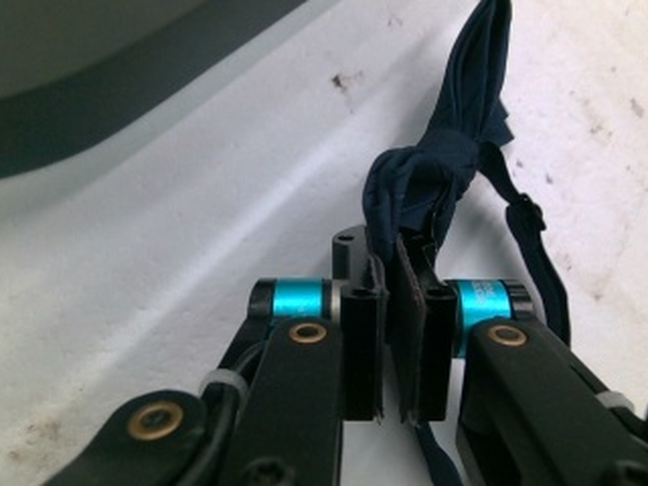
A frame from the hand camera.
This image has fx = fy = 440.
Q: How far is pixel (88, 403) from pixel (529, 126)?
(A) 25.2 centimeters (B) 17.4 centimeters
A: B
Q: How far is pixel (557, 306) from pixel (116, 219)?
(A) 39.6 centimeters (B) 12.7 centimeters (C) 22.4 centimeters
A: B
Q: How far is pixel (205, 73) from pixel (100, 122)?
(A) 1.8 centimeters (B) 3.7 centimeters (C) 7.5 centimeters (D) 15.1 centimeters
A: B
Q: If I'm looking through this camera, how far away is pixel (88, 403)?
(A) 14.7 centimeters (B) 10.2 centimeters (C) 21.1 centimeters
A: B
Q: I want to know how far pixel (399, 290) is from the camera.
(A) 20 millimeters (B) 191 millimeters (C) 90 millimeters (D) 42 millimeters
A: C
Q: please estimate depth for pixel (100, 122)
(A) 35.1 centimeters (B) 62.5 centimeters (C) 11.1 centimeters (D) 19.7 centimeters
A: C
